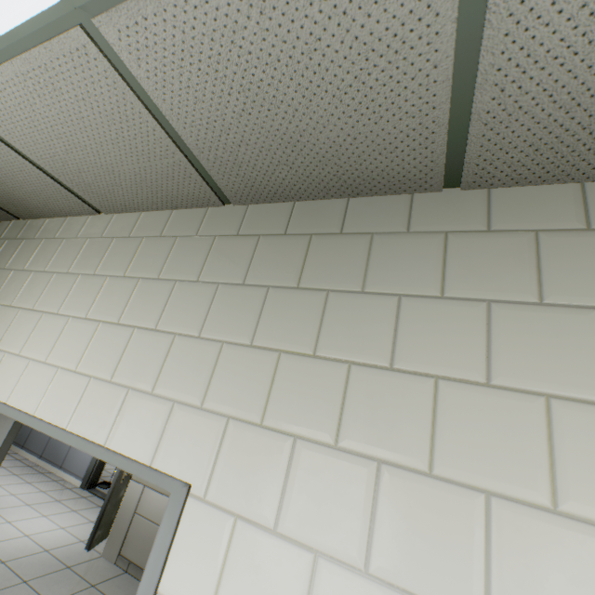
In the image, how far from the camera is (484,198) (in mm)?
1032

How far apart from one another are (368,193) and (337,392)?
2.57 feet

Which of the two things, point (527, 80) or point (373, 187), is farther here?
point (373, 187)

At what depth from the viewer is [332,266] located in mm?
1132

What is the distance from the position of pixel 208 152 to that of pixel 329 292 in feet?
2.47

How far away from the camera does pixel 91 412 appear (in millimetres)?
1235

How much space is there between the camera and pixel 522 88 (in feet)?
2.46

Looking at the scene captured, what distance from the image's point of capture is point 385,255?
1072mm

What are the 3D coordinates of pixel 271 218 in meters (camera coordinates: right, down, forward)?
(-0.12, -0.36, 1.36)

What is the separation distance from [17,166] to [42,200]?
328 mm

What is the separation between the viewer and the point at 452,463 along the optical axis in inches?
29.5

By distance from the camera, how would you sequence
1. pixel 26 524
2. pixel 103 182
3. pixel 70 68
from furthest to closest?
pixel 26 524 > pixel 103 182 > pixel 70 68

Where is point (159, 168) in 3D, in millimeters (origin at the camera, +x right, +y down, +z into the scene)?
(-636, -593, 1371)

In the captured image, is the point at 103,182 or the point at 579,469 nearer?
the point at 579,469

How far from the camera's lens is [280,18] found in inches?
29.1

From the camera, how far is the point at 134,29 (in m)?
0.84

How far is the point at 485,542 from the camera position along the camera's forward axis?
0.67 meters

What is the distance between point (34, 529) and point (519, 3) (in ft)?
23.1

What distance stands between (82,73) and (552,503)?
1817 millimetres

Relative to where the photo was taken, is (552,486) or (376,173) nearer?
(552,486)

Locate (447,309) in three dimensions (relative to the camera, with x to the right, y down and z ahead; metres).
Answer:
(0.46, 0.04, 0.92)

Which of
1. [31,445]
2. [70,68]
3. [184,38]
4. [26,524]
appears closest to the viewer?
[184,38]

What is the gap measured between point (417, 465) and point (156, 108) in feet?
4.70
